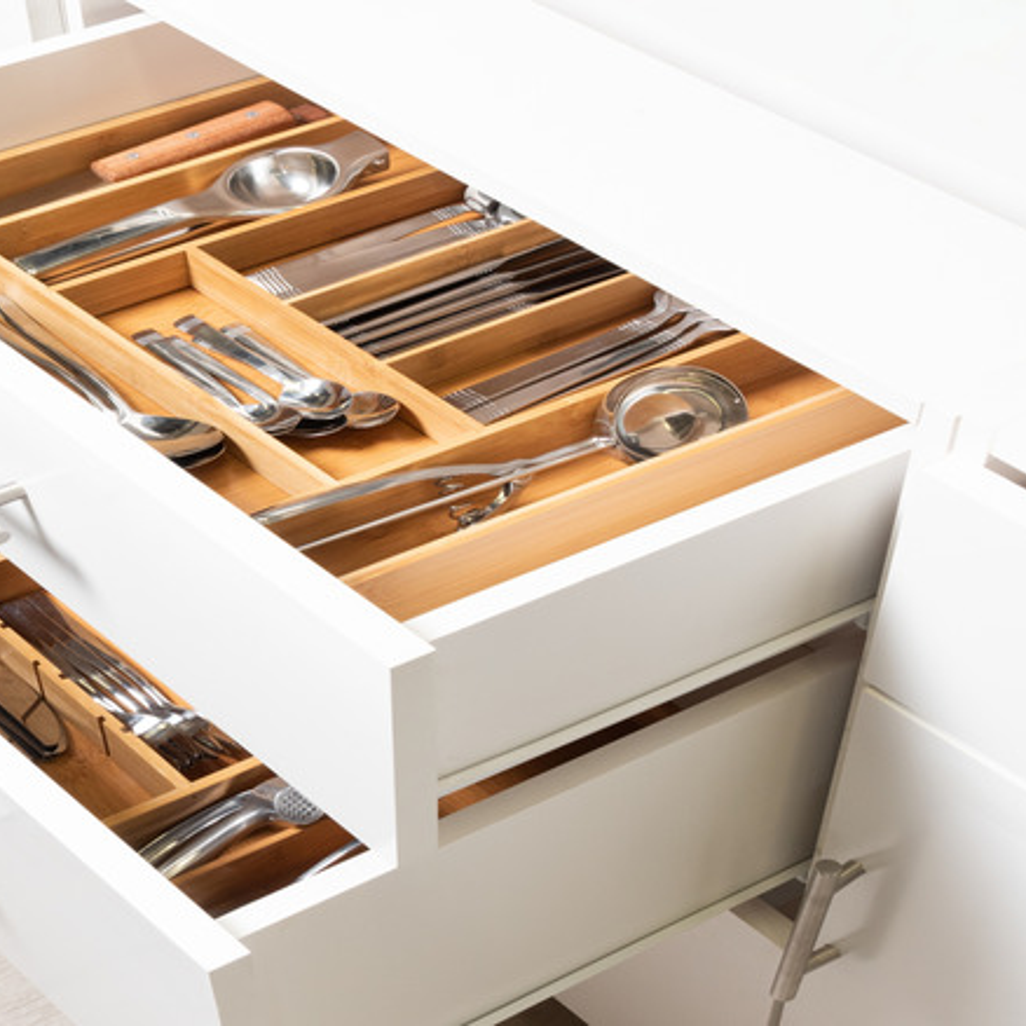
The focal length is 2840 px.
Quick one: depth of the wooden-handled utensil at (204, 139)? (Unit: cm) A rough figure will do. 228 centimetres
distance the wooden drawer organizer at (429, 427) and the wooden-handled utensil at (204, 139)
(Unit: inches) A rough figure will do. 16 inches
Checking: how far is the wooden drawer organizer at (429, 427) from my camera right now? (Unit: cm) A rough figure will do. 197 centimetres
